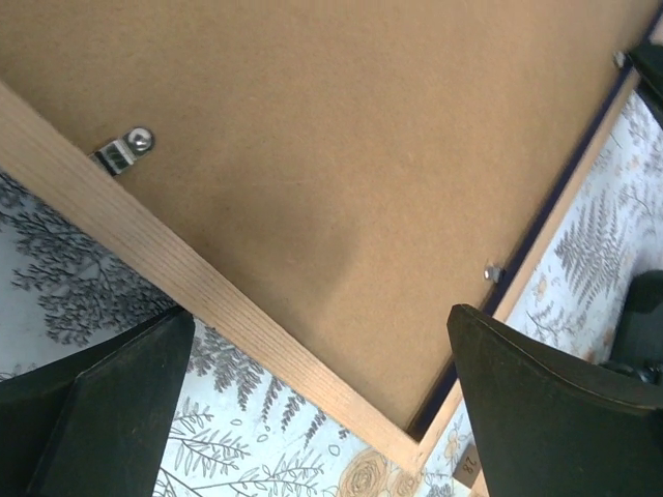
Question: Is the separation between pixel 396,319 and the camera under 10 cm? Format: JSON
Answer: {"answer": false}

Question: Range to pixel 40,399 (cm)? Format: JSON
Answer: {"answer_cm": 7.0}

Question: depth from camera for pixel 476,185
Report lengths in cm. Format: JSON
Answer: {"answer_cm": 23.4}

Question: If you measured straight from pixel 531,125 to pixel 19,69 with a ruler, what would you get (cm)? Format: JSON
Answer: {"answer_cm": 24.8}

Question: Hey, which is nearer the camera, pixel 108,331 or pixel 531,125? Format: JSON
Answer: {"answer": "pixel 108,331"}

